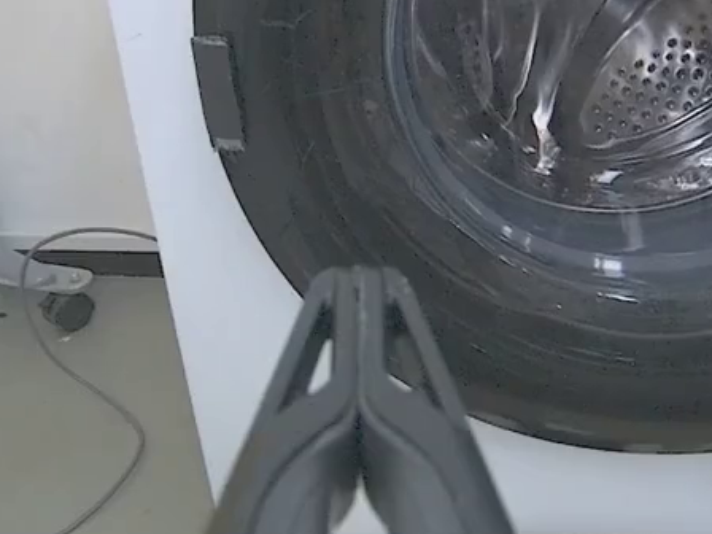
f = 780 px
> Please verify whether the lens is less than 200cm from the point at x=40, y=286.
yes
> Give the depth of the point at x=536, y=407 relative to the camera.
approximately 48.8cm
> Is it more than 100cm from the camera to the point at x=228, y=377?
no
> Q: distance between the point at x=228, y=377 and the point at x=631, y=439?
approximately 27.7cm
> From where the camera stands, is the point at x=592, y=302 or the point at x=175, y=477 closer?
the point at x=592, y=302
> In this photo, does the point at x=631, y=439 lie less than 22cm from the point the shot was taken from?
no
> Compute the depth of the point at x=264, y=167 in camera coordinates.
approximately 43.9cm
